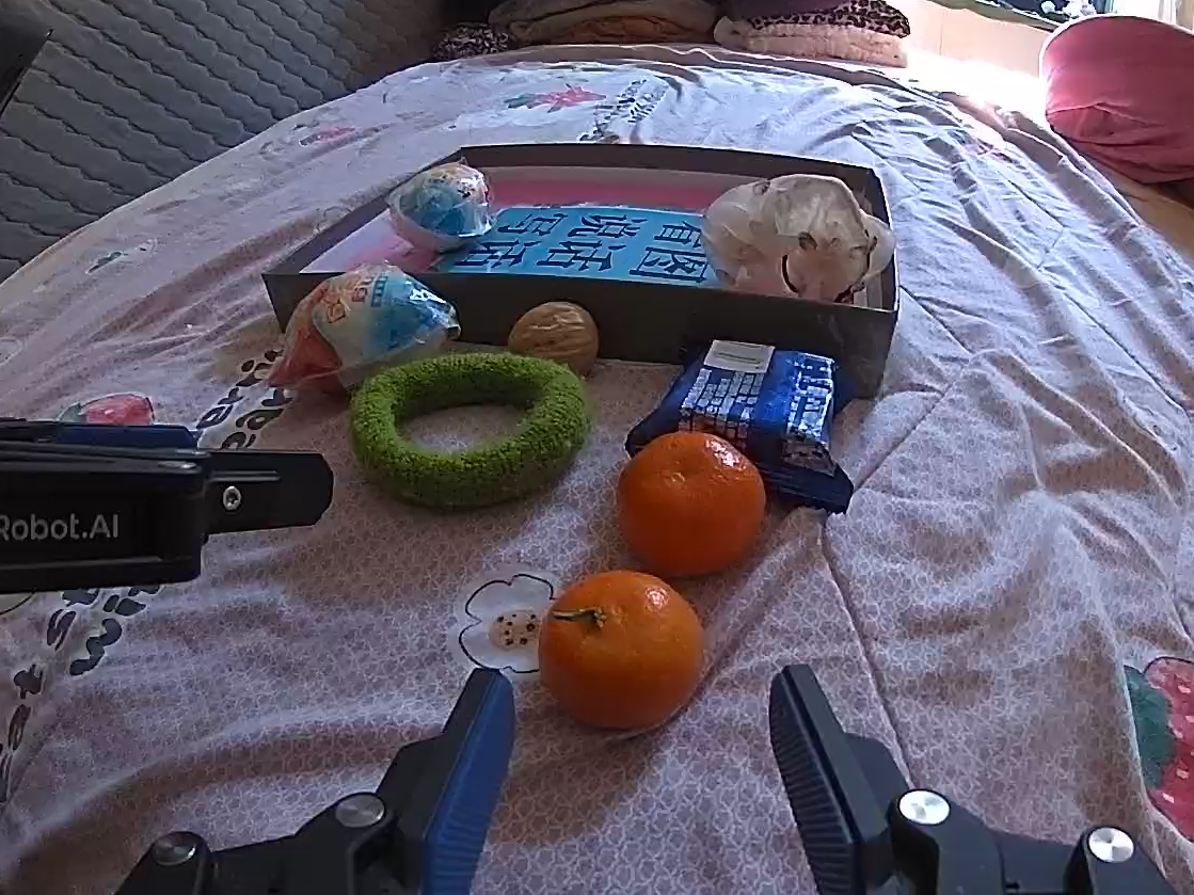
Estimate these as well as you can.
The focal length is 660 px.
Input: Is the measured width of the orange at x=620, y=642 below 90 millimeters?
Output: Yep
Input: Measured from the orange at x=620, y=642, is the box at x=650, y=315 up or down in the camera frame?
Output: Up
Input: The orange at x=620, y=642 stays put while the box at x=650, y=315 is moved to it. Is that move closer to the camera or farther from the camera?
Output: Closer
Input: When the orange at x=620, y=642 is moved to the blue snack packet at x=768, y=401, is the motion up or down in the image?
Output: Up
